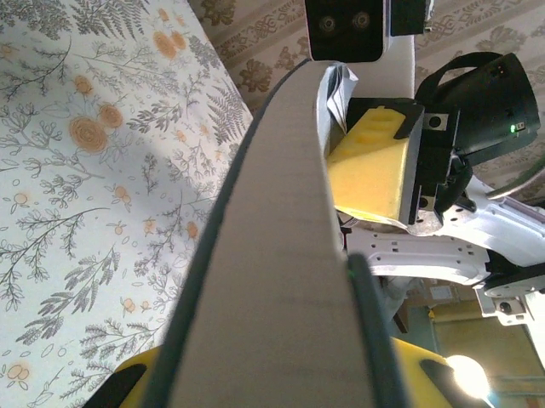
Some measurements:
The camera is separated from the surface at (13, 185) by 26.6 centimeters.
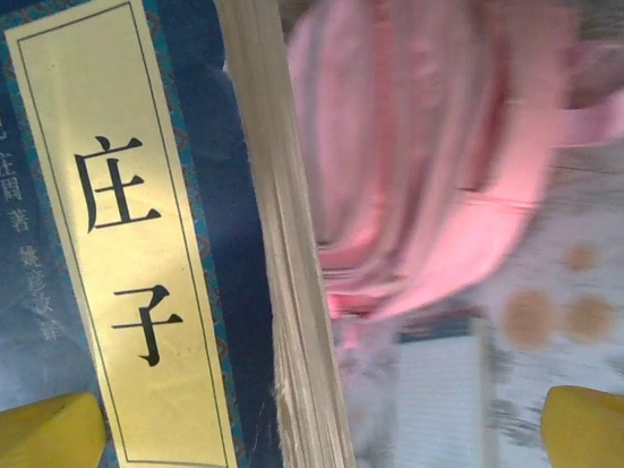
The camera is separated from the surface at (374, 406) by 41.7 centimeters.
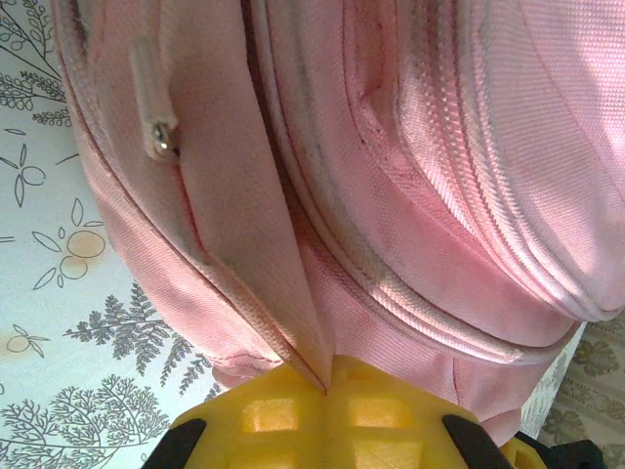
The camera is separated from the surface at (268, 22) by 8.0 centimeters.
